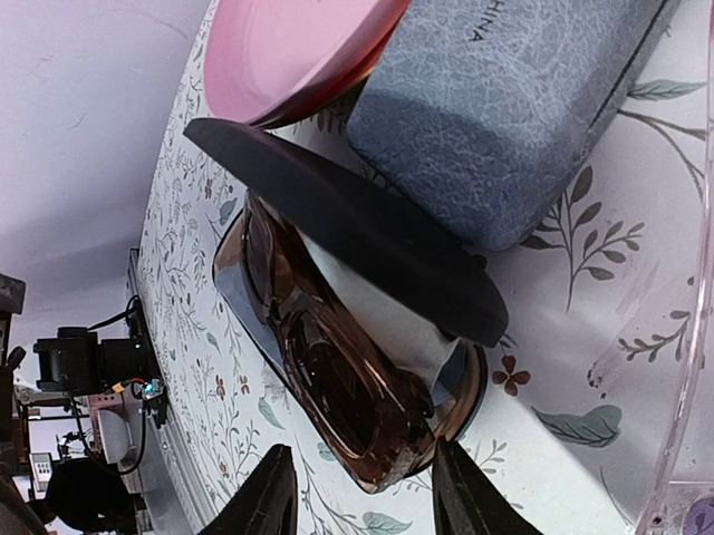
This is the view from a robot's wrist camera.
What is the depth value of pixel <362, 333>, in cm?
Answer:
It's roughly 11.1 cm from the lens.
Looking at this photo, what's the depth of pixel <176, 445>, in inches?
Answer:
Around 14.9 in.
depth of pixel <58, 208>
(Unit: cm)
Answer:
48.1 cm.
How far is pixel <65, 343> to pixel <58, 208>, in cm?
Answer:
roughly 25.7 cm
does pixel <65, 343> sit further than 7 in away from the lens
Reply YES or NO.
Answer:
YES
